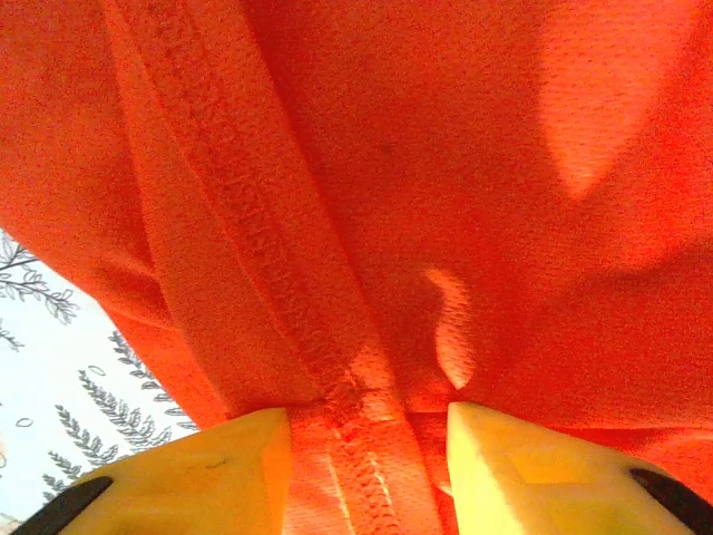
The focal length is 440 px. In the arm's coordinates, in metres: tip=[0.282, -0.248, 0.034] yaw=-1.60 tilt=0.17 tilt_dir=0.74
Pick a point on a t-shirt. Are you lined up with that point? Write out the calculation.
T-shirt: pixel (501, 167)
Spot straight below the gripper: (369, 420)
Error right in the picture ≈ 0.024 m
Error up in the picture ≈ 0.055 m
Picture right, in the arm's axes = (cos(yaw), sin(yaw)) = (cos(-1.60), sin(-1.60)) = (-0.029, -1.000)
Picture up, in the arm's axes = (-sin(yaw), cos(yaw)) = (1.000, -0.029)
Move = error right × picture right + error up × picture up = 0.024 × (-0.029, -1.000) + 0.055 × (1.000, -0.029) = (0.054, -0.026) m
New position = tip + move = (0.282, -0.248) + (0.054, -0.026) = (0.336, -0.274) m
Length of the move = √(0.054² + (-0.026)²) = 0.060 m
Lined up (within 0.02 m)? 0.060 ≥ 0.02, so no
